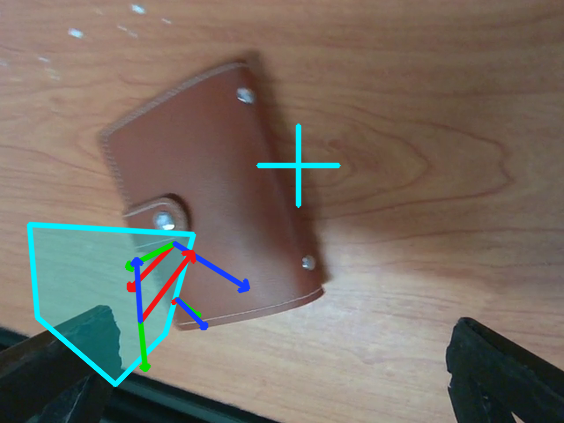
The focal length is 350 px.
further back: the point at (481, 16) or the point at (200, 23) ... point at (200, 23)
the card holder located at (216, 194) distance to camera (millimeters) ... 142
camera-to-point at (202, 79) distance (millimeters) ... 139
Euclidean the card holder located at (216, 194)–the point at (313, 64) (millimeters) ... 67
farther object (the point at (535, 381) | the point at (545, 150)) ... point at (545, 150)
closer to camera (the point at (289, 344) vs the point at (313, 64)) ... point at (313, 64)
